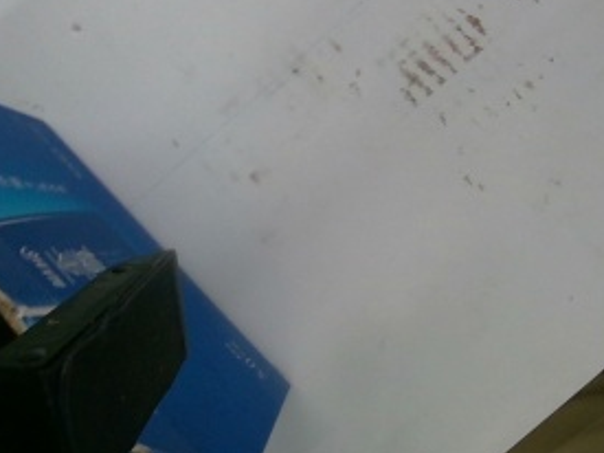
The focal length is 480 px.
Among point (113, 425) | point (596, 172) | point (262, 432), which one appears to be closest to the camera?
point (113, 425)

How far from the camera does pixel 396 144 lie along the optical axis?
318 mm

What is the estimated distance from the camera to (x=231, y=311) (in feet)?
1.083

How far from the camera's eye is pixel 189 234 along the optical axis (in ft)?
1.089

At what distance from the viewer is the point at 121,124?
33.5 cm

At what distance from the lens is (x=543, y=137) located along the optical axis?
12.15 inches

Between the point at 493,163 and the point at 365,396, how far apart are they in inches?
7.16

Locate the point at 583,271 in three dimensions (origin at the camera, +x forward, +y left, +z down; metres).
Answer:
(0.308, -0.194, 0.031)

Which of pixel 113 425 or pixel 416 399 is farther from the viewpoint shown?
pixel 416 399

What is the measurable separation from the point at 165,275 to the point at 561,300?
30.0 centimetres

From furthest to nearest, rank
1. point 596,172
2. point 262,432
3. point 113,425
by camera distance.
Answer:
point 596,172 → point 262,432 → point 113,425

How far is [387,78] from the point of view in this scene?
318 millimetres

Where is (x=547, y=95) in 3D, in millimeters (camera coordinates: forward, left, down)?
(308, -167, -89)

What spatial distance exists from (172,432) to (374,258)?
0.175 metres

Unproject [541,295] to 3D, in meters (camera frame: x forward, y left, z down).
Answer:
(0.311, -0.165, 0.048)

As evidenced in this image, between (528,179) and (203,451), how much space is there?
0.257 meters

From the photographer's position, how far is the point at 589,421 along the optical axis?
0.406 m

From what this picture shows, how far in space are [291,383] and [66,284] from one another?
0.565 feet

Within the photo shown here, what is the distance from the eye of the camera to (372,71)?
0.319 meters

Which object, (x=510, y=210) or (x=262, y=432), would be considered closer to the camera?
(x=262, y=432)

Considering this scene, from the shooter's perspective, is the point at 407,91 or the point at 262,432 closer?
the point at 262,432

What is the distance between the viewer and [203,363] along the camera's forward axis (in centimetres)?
25.5

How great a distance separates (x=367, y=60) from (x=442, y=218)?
0.387 ft
